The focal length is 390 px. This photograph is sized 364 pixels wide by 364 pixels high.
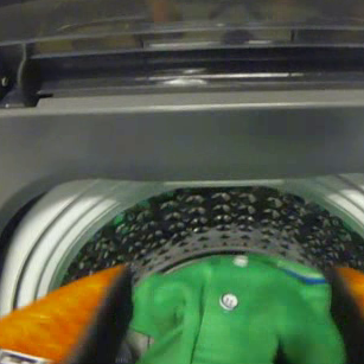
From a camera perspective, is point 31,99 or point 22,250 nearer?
point 31,99

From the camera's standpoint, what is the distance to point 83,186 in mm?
244

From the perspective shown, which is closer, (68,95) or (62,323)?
(62,323)

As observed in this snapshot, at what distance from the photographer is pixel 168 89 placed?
0.608 feet

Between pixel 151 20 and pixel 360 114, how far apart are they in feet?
0.366

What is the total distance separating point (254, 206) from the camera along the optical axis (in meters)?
0.221

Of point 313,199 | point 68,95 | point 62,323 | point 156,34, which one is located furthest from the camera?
point 313,199

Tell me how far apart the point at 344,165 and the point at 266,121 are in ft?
0.201

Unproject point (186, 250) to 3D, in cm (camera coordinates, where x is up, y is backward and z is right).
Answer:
(-4.6, -22.4, 0.2)

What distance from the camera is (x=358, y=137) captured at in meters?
0.181

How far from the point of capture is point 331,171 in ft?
0.688

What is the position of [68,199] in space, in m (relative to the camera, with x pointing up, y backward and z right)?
(-0.015, -0.244, -0.073)

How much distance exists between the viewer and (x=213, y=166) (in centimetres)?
21.3

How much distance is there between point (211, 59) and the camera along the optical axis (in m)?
0.181

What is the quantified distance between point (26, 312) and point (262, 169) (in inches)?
5.83

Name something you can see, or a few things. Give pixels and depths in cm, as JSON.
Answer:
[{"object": "drum", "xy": [230, 228], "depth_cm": 22.2}]

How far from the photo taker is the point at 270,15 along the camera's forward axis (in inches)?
6.16

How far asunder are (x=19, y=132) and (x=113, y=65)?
0.209 feet
